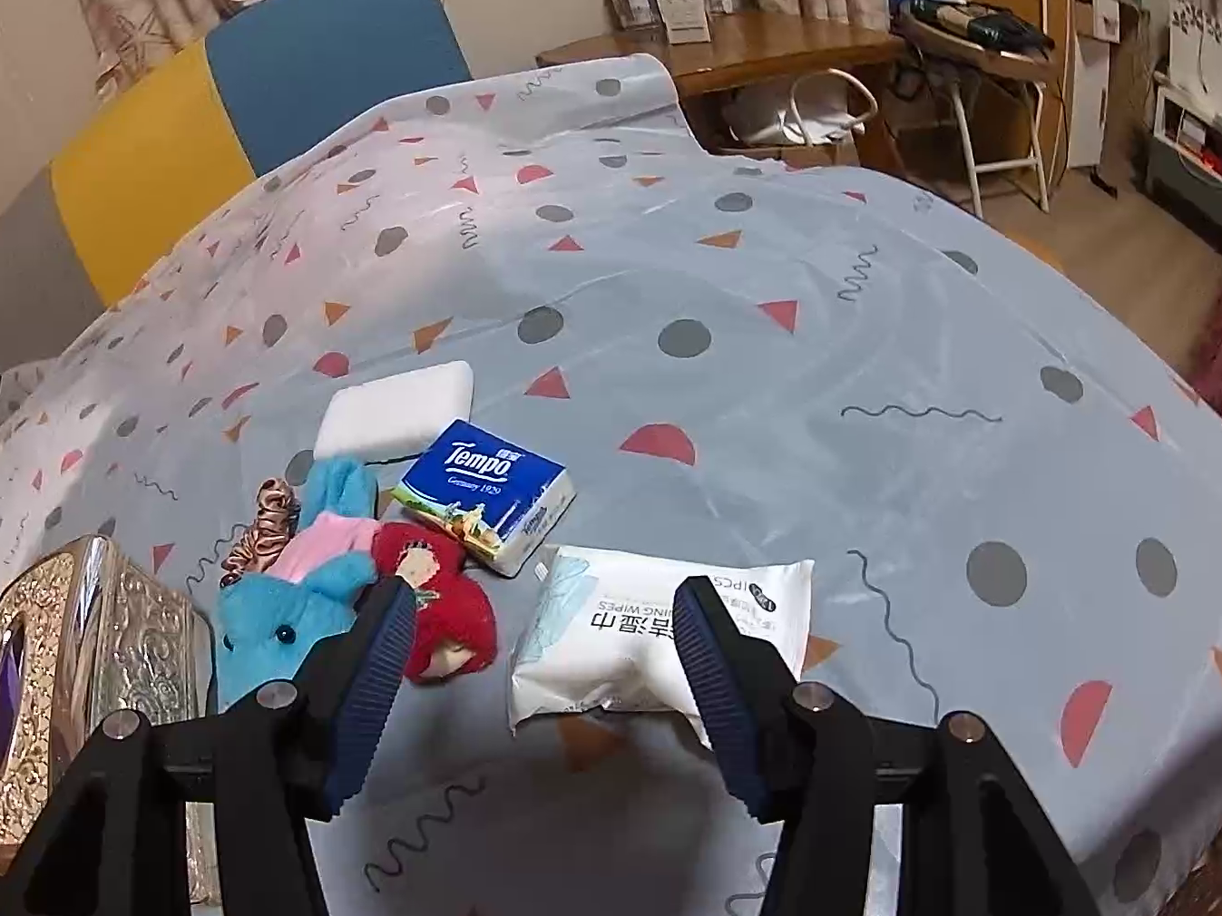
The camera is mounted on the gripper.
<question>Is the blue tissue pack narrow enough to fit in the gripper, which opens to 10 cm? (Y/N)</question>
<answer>Y.</answer>
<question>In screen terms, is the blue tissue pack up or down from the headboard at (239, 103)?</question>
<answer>Down.</answer>
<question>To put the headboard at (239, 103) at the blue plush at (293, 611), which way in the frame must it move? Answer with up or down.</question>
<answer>Down.</answer>
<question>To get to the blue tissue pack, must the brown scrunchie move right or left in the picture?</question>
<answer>Right.</answer>
